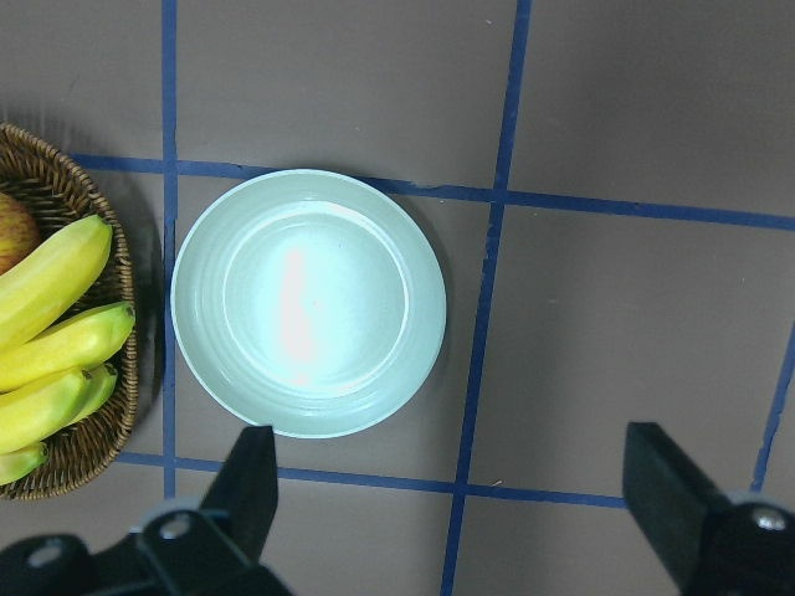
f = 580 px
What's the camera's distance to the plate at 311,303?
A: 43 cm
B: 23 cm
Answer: A
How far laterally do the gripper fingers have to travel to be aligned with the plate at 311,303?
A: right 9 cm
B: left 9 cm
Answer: B
